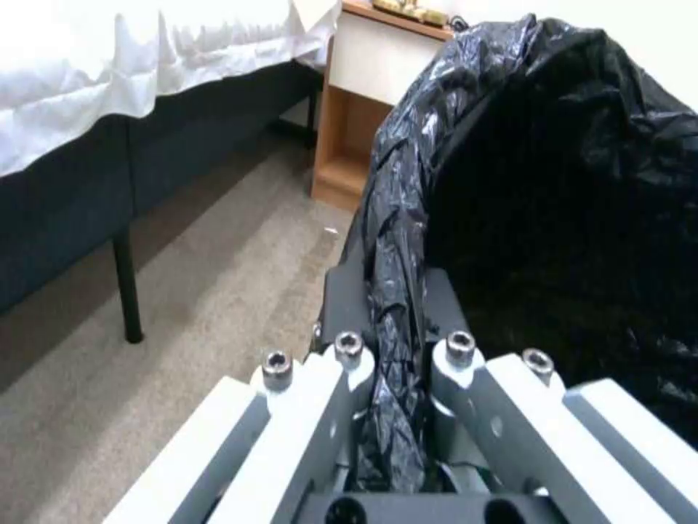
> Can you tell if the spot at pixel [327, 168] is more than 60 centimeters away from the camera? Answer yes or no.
Yes
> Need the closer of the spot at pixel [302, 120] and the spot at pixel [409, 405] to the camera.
The spot at pixel [409, 405]
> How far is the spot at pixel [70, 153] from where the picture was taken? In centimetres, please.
38.2 centimeters
